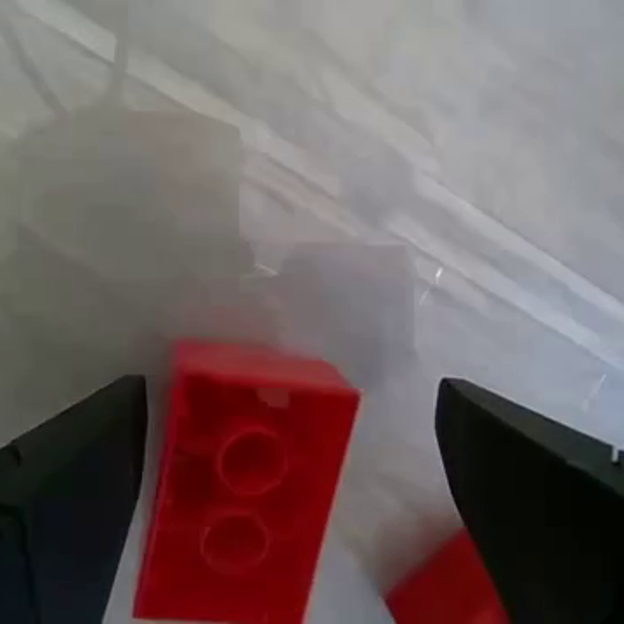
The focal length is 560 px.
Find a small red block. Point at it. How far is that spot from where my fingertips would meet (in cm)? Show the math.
Where the fingertips would meet: at (292, 405), depth ≈ 10.9 cm
Small red block: at (264, 404), depth ≈ 9.8 cm
Forward = object depth − fingertip depth = 9.8 − 10.9 = -1.1 cm
Right of the fingertips ≈ -0.6 cm
Down from the fingertips ≈ -0.2 cm
Straight-line distance = √(forward² + right² + down²) = √((-1.1)² + (-0.6)² + (-0.2)²) = 1.3 cm
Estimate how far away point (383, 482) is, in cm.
12.8
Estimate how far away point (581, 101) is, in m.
0.116
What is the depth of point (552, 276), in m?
0.123
